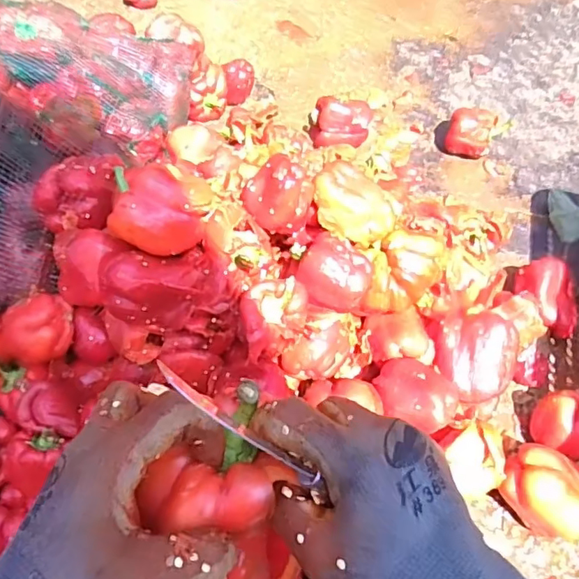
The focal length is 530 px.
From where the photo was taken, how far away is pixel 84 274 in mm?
595

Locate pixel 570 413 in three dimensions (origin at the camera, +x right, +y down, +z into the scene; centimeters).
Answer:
(36.0, 15.8, 67.9)

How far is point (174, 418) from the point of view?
0.831 feet

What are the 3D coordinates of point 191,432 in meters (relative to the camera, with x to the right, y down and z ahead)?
(-0.048, 0.069, 0.259)

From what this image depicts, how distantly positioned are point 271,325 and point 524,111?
84.1cm

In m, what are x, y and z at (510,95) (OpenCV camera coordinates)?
(0.464, -0.406, 1.116)

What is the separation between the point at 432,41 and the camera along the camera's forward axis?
121.4 centimetres

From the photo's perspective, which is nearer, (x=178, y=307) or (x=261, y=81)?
(x=178, y=307)

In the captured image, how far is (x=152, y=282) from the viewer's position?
21.09 inches

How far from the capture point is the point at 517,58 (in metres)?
1.187

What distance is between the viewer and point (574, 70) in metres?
1.173

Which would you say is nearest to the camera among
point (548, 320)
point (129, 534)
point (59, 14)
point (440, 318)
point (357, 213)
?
point (129, 534)

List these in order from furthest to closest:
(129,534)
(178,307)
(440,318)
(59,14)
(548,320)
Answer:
1. (59,14)
2. (548,320)
3. (440,318)
4. (178,307)
5. (129,534)

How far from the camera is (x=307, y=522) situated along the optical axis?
0.255 m

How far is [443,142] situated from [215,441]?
89.8cm

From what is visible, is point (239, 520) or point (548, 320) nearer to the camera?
point (239, 520)

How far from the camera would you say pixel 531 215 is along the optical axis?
94.8cm

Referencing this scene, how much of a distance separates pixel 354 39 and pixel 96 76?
637 mm

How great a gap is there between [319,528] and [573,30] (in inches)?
54.75

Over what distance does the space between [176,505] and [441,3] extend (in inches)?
53.81

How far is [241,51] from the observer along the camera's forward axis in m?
1.158

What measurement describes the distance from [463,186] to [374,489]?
0.847m

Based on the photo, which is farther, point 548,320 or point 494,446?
point 548,320
